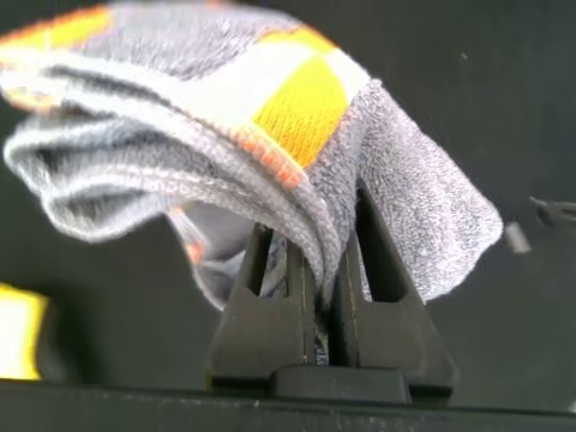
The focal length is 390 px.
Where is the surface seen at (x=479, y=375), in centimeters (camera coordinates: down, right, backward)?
(13.8, 16.6, -34.1)

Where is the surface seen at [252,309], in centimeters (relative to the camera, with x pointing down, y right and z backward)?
(2.1, -0.8, -8.7)

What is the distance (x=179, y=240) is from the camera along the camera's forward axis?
0.269 meters

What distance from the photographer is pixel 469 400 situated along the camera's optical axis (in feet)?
1.105

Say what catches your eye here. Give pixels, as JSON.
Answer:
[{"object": "grey towel", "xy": [256, 132]}]

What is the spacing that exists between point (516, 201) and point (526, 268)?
63 mm

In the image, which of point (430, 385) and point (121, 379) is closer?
point (430, 385)

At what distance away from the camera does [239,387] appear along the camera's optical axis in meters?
0.076

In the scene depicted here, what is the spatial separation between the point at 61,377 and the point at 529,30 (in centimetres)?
48.8

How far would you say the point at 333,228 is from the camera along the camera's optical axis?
3.97 inches

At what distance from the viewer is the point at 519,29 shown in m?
0.376

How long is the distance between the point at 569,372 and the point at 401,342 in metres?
0.396

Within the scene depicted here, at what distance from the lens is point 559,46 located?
1.279 ft

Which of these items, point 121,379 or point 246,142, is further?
point 121,379

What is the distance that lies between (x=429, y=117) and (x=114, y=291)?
28.7 cm

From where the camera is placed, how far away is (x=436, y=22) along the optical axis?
1.141ft

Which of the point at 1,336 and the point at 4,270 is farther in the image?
the point at 4,270

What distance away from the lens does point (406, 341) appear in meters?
0.084
